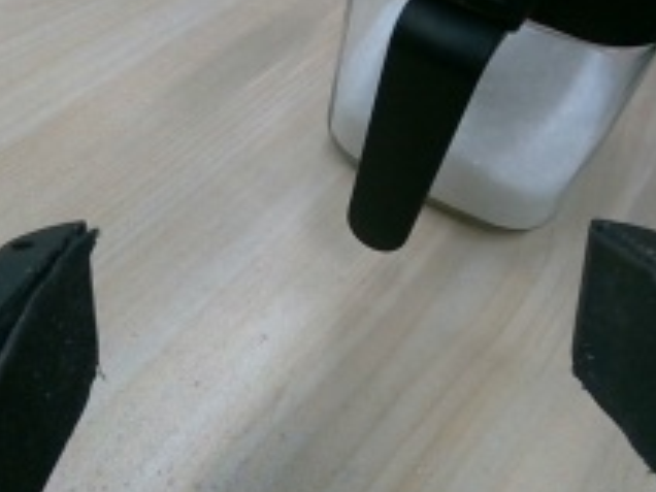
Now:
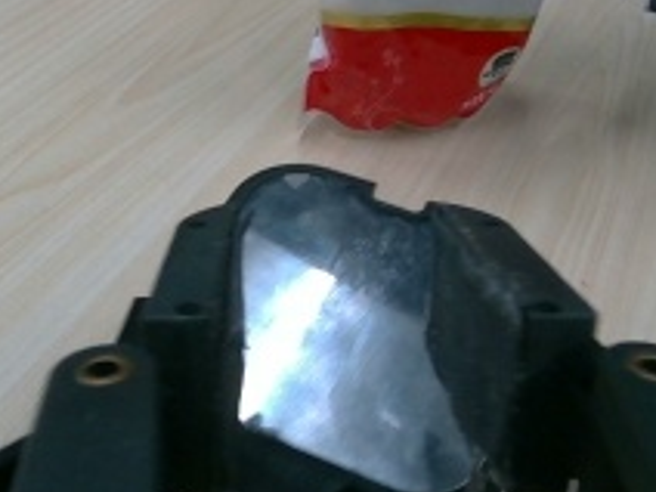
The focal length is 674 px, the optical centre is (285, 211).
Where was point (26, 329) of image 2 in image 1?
[189, 3]
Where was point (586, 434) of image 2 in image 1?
on the gripper
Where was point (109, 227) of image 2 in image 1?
out of view
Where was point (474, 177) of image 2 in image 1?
out of view
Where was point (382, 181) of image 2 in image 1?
out of view
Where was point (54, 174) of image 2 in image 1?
out of view
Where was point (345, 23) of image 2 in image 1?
out of view
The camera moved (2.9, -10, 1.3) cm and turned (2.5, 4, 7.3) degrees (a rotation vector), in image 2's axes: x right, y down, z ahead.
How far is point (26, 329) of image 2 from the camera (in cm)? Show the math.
Same point in image 1: (189, 3)
Lens distortion: small
Corrected for the turn = (189, 3) rotated by (-2.5, -4, -7.3) degrees = (118, 49)
Shift in y = 49 - 329 = -280 px
Pixels from centre = 49 - 211 = -162 px
Depth = (focal length · move down - pixels from centre · move ahead) / shift = (674 · (-10) - (-162) · 1.3) / (-280) = (-6740 - (-210.6)) / (-280) = -6529.4 / (-280) = 23.3 cm
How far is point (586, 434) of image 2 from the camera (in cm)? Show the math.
Same point in image 1: it moves with the camera, so can't triangulate
Depth by eye ≈ 7.2 cm
